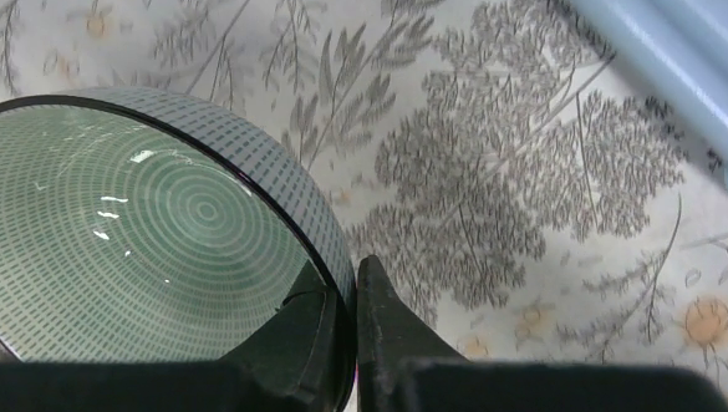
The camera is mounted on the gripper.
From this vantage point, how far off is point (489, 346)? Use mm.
It's 236 mm away.
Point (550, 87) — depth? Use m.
Maybe 0.203 m.
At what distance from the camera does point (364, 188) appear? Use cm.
Depth: 22.6 cm.
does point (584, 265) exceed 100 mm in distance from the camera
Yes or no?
Yes.
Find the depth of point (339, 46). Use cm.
About 21.1 cm.
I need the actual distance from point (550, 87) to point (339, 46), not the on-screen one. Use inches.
Best guess: 3.2 in.
